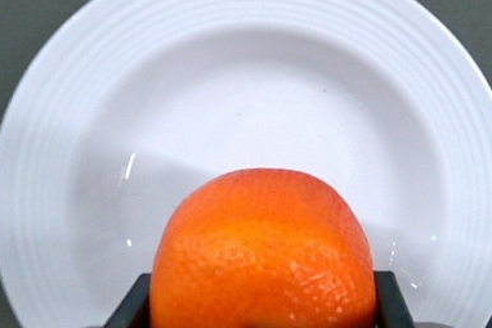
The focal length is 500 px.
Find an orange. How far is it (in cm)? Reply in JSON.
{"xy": [265, 309], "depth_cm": 11.8}
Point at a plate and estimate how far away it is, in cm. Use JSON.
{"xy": [90, 135], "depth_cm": 21.1}
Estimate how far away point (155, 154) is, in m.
0.23
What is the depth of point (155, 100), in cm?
22.0
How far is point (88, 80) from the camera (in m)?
0.20
